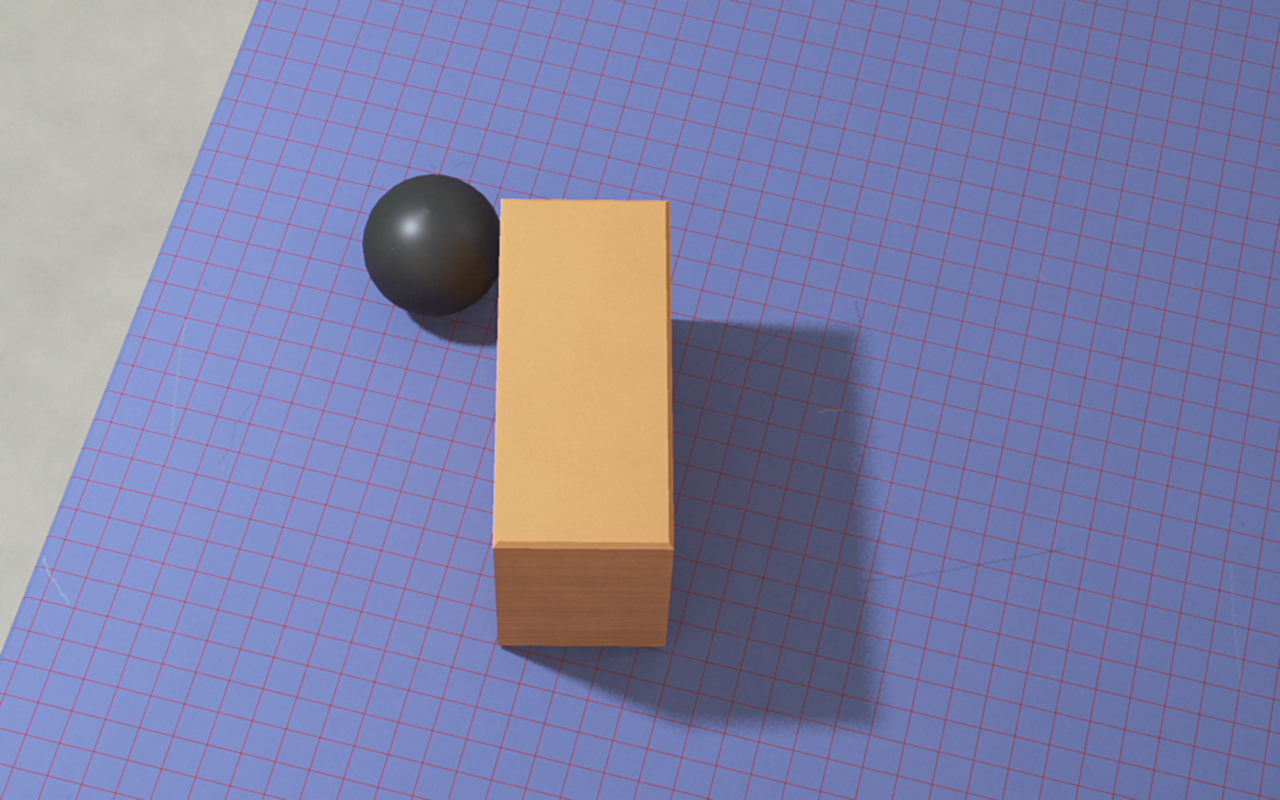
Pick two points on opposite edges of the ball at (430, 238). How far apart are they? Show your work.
Actual size: about 4.3 cm
Edges: (429, 315), (432, 174)
Size in pixels = sqrt((432 - 429)^2 + (315 - 174)^2) = 141 px
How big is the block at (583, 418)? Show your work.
Actual size: about 13.0 cm
Edges: (582, 645), (585, 200)
Size in pixels = sqrt((585 - 582)^2 + (645 - 200)^2) = 445 px
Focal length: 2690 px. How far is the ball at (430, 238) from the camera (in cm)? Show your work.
Depth = focal length * actual size / size in pixels = 2690 * 4.3 / 141 = 82.0 cm
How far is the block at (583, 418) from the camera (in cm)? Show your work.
Depth = focal length * actual size / size in pixels = 2690 * 13.0 / 445 = 78.6 cm
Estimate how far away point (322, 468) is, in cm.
82.1
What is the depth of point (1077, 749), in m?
0.78
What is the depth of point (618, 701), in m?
0.79
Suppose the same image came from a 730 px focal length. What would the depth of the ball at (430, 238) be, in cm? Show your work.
Depth = focal length * actual size / size in pixels = 730 * 4.3 / 141 = 22.3 cm
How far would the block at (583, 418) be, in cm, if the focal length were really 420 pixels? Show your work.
Depth = focal length * actual size / size in pixels = 420 * 13.0 / 445 = 12.3 cm
